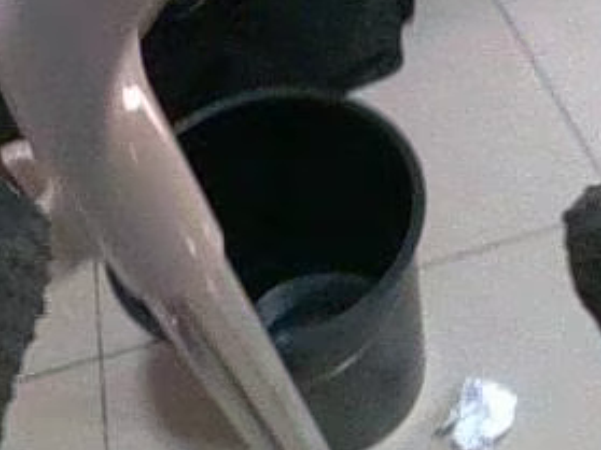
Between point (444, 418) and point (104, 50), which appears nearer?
point (104, 50)

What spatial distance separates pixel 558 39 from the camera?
1.034 metres

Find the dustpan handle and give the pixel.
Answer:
(134,52)

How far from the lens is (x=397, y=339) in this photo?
0.702m

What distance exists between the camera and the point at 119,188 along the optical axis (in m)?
0.146

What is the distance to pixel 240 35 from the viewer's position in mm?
936

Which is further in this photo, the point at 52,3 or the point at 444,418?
the point at 444,418

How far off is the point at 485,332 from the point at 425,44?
0.398 m

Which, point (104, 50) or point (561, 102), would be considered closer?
point (104, 50)

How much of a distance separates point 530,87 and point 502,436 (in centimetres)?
41.0

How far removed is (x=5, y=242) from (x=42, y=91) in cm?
4.1

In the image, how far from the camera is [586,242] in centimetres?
9.8

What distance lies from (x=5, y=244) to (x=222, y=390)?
13.4cm

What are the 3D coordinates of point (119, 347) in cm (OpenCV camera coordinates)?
(-19.3, 13.0, 92.9)

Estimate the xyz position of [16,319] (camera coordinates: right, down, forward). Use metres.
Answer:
(-0.028, 0.009, 0.086)

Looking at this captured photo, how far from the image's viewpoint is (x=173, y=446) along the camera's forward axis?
0.860m

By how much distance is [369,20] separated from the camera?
3.260 ft

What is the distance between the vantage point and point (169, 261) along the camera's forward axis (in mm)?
167
